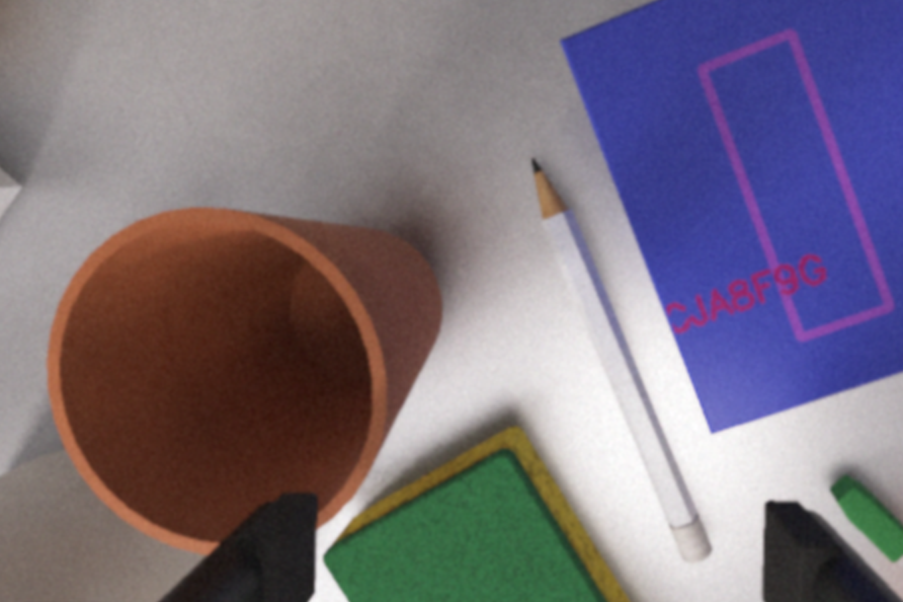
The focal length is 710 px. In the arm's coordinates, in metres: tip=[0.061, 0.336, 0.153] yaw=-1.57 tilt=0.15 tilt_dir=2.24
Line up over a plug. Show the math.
Plug: pixel (882, 527)
Where the gripper would land: (576, 398)
Error right in the image ≈ 0.096 m
Error up in the image ≈ -0.031 m
Image right, in the arm's axes = (cos(yaw), sin(yaw)) = (cos(-1.57), sin(-1.57)) = (0.001, -1.000)
Image up, in the arm's axes = (-sin(yaw), cos(yaw)) = (1.000, 0.001)
Move = error right * image right + error up * image up = 0.096 * (0.001, -1.000) + (-0.031) * (1.000, 0.001) = (-0.031, -0.096) m
New position = tip + move = (0.061, 0.336) + (-0.031, -0.096) = (0.030, 0.240) m
Distance to move = sqrt((-0.031)^2 + (-0.096)^2) = 0.101 m
Lined up before the move (within 0.02 m)? 0.101 >= 0.02, so no
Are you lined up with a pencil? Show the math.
Pencil: pixel (621, 372)
Where the gripper would land: (576, 398)
Error right in the image ≈ 0.015 m
Error up in the image ≈ 0.013 m
Image right, in the arm's axes = (cos(yaw), sin(yaw)) = (cos(-1.57), sin(-1.57)) = (0.001, -1.000)
Image up, in the arm's axes = (-sin(yaw), cos(yaw)) = (1.000, 0.001)
Move = error right * image right + error up * image up = 0.015 * (0.001, -1.000) + 0.013 * (1.000, 0.001) = (0.013, -0.015) m
New position = tip + move = (0.061, 0.336) + (0.013, -0.015) = (0.074, 0.321) m
Distance to move = sqrt(0.013^2 + (-0.015)^2) = 0.01985 m
Lined up (within 0.02 m)? 0.01985 < 0.02, so yes
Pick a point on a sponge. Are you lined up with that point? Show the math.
Sponge: pixel (498, 597)
Where the gripper would land: (576, 398)
Error right in the image ≈ -0.021 m
Error up in the image ≈ -0.056 m
Image right, in the arm's axes = (cos(yaw), sin(yaw)) = (cos(-1.57), sin(-1.57)) = (0.001, -1.000)
Image up, in the arm's axes = (-sin(yaw), cos(yaw)) = (1.000, 0.001)
Move = error right * image right + error up * image up = -0.021 * (0.001, -1.000) + (-0.056) * (1.000, 0.001) = (-0.056, 0.021) m
New position = tip + move = (0.061, 0.336) + (-0.056, 0.021) = (0.005, 0.357) m
Distance to move = sqrt((-0.056)^2 + 0.021^2) = 0.060 m
Lined up (within 0.02 m)? 0.060 >= 0.02, so no
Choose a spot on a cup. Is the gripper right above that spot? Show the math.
Cup: pixel (236, 364)
Where the gripper would land: (576, 398)
Error right in the image ≈ -0.099 m
Error up in the image ≈ 0.016 m
Image right, in the arm's axes = (cos(yaw), sin(yaw)) = (cos(-1.57), sin(-1.57)) = (0.001, -1.000)
Image up, in the arm's axes = (-sin(yaw), cos(yaw)) = (1.000, 0.001)
Move = error right * image right + error up * image up = -0.099 * (0.001, -1.000) + 0.016 * (1.000, 0.001) = (0.016, 0.099) m
New position = tip + move = (0.061, 0.336) + (0.016, 0.099) = (0.077, 0.435) m
Distance to move = sqrt(0.016^2 + 0.099^2) = 0.100 m
Lined up (within 0.02 m)? 0.100 >= 0.02, so no
